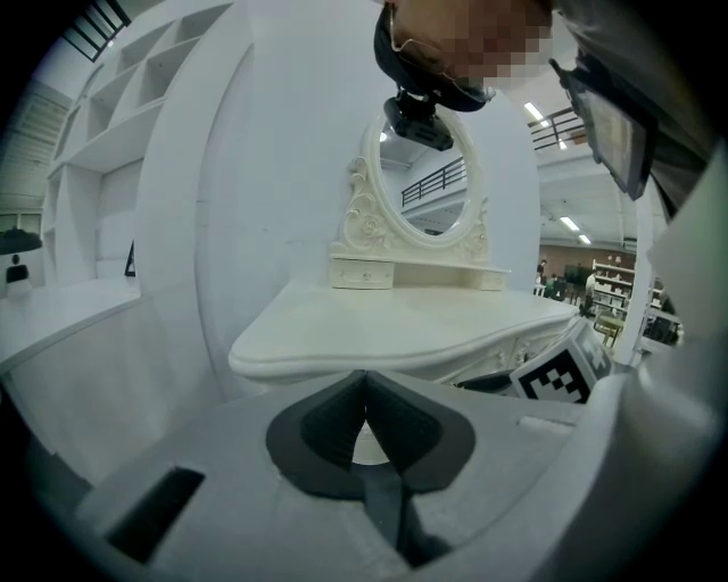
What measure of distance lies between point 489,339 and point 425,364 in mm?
125

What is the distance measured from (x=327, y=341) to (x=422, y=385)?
0.13m

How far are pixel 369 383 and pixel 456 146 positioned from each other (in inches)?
38.58

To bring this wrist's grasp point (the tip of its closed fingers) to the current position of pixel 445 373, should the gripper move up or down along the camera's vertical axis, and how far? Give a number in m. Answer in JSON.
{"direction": "down", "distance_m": 0.060}

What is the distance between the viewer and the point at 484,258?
68.9cm

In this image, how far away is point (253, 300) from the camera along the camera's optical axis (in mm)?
531

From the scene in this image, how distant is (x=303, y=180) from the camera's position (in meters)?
0.49

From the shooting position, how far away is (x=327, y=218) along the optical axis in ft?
1.77

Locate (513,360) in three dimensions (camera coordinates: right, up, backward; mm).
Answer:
(342, -165, -304)

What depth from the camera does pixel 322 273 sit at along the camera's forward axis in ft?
1.87

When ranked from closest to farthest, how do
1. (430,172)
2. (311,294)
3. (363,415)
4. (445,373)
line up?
(363,415) < (445,373) < (311,294) < (430,172)

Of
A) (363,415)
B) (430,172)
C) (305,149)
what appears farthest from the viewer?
(430,172)

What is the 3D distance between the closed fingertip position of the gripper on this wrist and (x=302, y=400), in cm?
5.5

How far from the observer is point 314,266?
560 millimetres

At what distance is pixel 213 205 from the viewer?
43.3 centimetres

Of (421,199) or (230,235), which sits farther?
(421,199)

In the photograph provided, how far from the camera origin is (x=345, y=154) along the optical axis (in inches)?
19.74

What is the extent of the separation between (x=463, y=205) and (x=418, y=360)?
78.1cm

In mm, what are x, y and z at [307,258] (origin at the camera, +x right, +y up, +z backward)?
(-187, 101, -550)

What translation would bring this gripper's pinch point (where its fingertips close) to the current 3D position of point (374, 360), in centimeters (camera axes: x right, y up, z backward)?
(0.3, -1.8, -5.4)

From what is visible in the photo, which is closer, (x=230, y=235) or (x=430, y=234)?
(x=230, y=235)

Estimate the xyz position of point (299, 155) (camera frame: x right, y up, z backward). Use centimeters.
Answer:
(-21.4, 44.8, -46.9)

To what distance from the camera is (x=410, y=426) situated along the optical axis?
0.215ft

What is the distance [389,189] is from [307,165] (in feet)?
0.97

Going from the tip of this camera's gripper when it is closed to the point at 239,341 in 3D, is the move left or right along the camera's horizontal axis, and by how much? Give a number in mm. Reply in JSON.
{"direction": "left", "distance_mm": 145}

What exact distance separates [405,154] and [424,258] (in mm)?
422

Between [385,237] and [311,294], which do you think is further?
[385,237]
